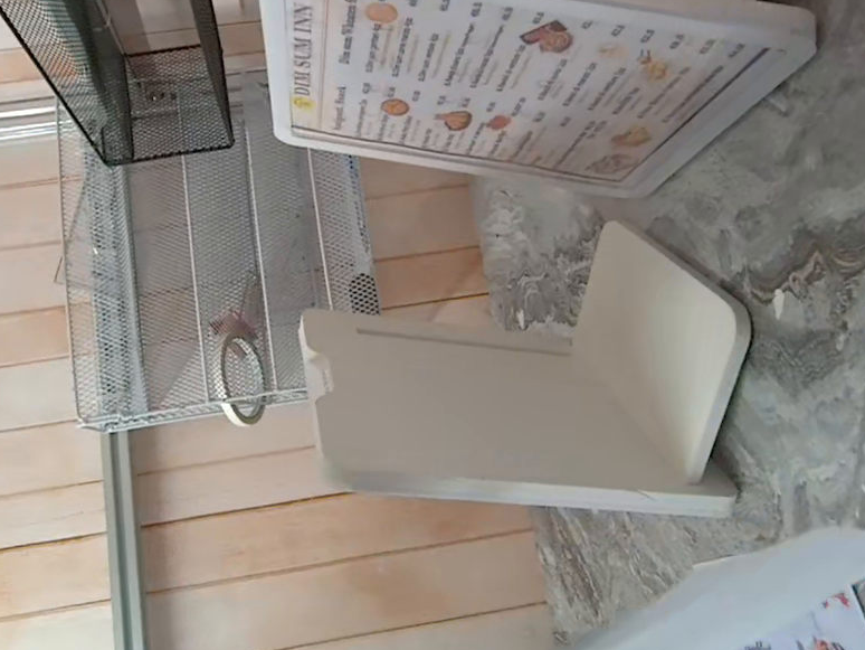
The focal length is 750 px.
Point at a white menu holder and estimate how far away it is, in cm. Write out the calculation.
Location: (490, 416)
Edges: (302, 345), (735, 375)
Apparent size = sqrt((735 - 302)^2 + (375 - 345)^2) = 434 px
Actual size ≈ 23.6 cm
Distance = focal length * actual size / apparent size = 750 * 23.6 / 434 = 40.8 cm
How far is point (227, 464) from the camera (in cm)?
82.8
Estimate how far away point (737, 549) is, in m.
0.408
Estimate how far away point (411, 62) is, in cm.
33.9
